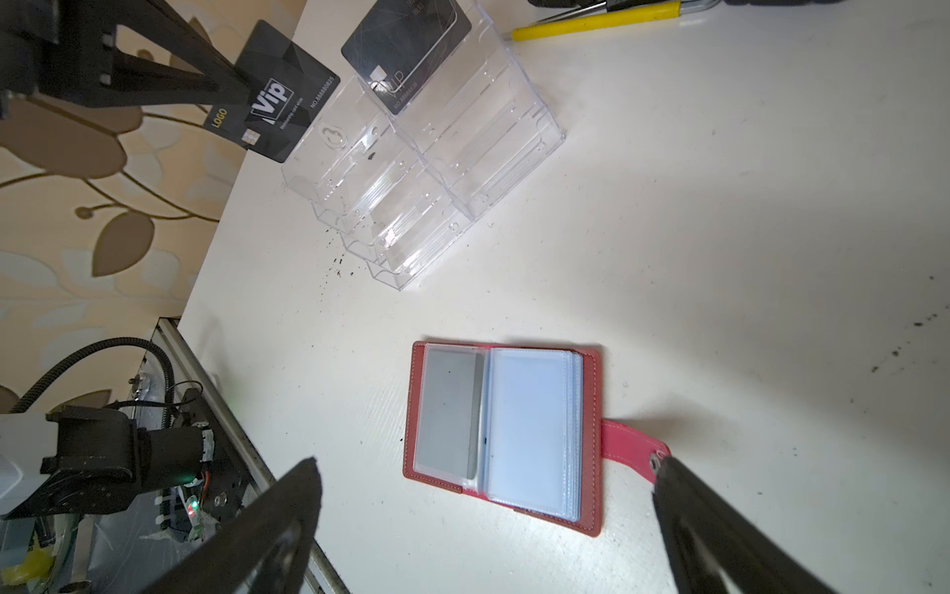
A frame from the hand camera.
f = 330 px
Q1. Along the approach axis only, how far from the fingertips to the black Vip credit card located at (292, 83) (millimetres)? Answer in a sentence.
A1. The fingertips would draw level with the black Vip credit card located at (292, 83) after a forward move of 200 mm.

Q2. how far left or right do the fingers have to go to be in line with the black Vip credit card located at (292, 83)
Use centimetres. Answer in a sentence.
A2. The arm's lateral step to align the jaws with the black Vip credit card located at (292, 83) is 13 cm to the left.

